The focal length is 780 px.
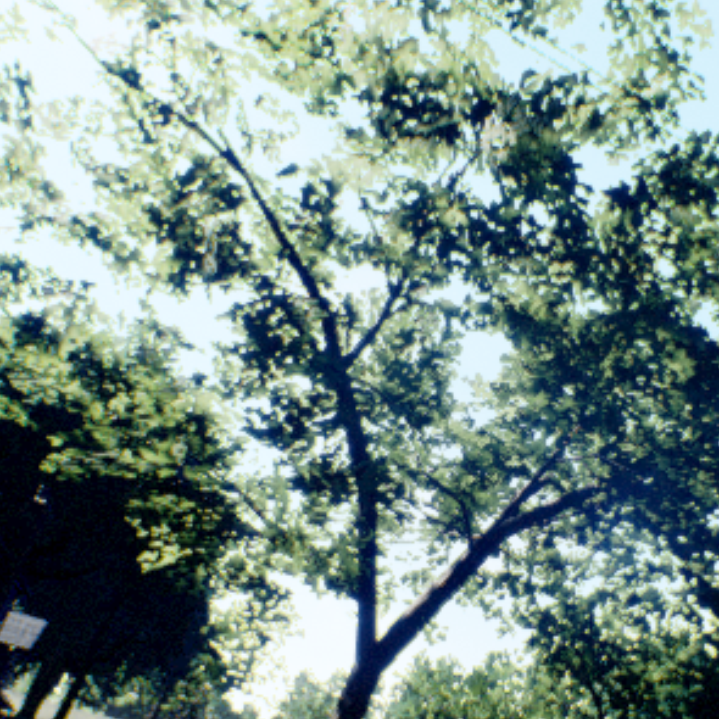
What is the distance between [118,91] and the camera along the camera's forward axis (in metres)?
11.9

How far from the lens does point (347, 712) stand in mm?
10806

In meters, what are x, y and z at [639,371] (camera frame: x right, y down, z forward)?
(4.00, 0.18, 10.66)

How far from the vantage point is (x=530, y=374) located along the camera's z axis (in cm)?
1248

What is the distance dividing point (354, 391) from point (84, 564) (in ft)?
196

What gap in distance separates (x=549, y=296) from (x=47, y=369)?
6609 millimetres

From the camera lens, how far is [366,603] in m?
11.3

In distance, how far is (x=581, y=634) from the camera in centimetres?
5024

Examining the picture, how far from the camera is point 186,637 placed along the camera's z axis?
78.4m

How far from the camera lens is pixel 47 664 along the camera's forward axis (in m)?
75.4

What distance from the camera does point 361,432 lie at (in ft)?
37.9

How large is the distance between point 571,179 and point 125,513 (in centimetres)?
5639

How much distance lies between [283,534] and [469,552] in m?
2.66

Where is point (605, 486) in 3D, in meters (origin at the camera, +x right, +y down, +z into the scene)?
(3.94, 2.02, 11.83)

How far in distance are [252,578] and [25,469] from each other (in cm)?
5717

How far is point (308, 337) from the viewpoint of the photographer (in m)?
8.65

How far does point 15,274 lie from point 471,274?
5.82 metres

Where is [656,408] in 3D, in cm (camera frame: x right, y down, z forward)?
(489, 80, 1217)
